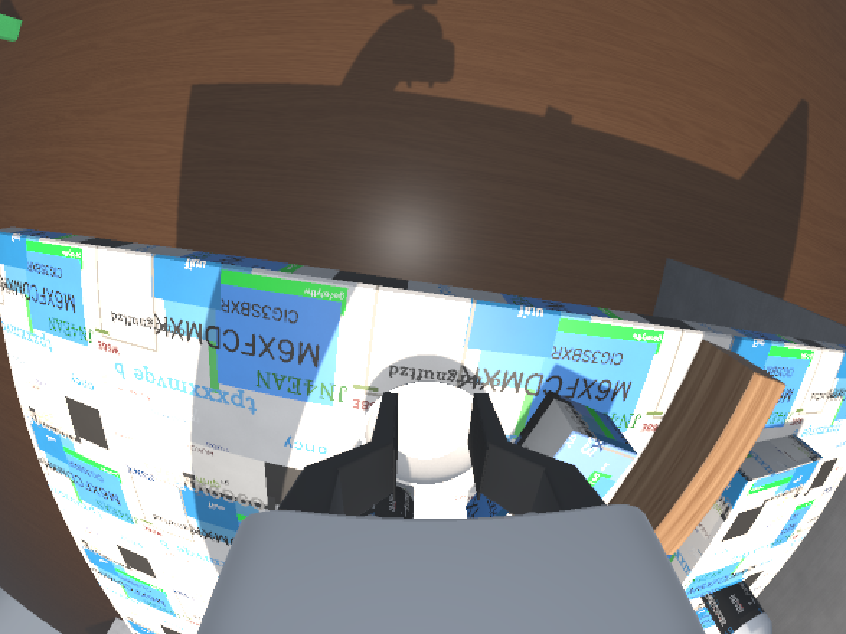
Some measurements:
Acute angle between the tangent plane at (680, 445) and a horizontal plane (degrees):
90
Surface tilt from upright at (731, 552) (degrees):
90
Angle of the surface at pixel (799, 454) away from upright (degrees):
0
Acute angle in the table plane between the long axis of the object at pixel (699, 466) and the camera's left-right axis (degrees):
72
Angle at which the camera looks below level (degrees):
72
